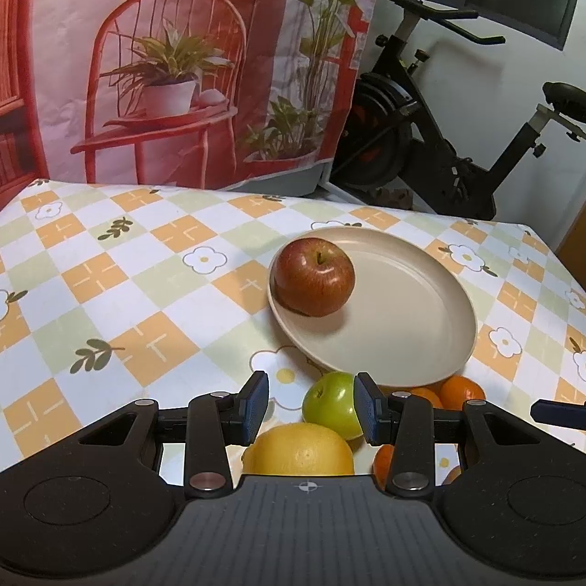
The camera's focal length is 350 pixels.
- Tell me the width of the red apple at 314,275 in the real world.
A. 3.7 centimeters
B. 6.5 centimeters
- B.
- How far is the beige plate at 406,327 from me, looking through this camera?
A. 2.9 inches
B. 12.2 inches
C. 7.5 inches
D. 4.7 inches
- B.
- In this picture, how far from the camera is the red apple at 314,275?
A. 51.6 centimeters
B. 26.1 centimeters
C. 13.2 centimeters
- B.
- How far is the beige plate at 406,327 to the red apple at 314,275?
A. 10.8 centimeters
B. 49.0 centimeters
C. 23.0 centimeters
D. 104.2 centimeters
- A.
